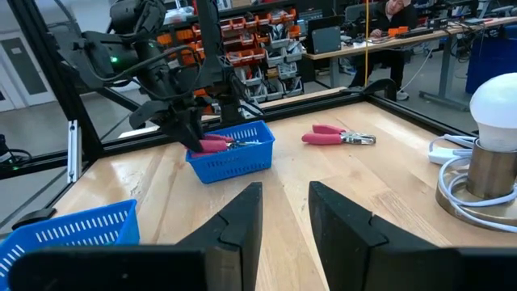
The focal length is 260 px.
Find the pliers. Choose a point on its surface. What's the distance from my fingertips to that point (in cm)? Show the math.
Where the fingertips would meet: at (285, 191), depth ≈ 10.9 cm
Pliers: at (329, 134), depth ≈ 52.9 cm
Forward = object depth - fingertip depth = 52.9 - 10.9 = 42.0 cm
Right of the fingertips ≈ 12.9 cm
Down from the fingertips ≈ -4.3 cm
Straight-line distance = √(forward² + right² + down²) = √(42.0² + 12.9² + (-4.3)²) = 44.1 cm
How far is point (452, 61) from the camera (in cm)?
254.3
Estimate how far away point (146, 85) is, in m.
0.413
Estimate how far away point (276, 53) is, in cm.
213.5
